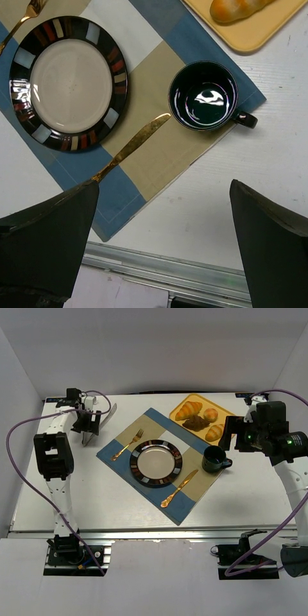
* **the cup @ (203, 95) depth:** 388 millimeters.
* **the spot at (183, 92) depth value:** 374 millimeters.
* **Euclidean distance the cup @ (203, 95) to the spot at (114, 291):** 382 millimeters.
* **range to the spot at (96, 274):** 470 millimeters.
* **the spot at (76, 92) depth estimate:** 448 millimeters.
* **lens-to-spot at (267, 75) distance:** 369 millimeters.
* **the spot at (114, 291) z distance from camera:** 461 millimeters.
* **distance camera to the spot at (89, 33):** 421 millimeters.
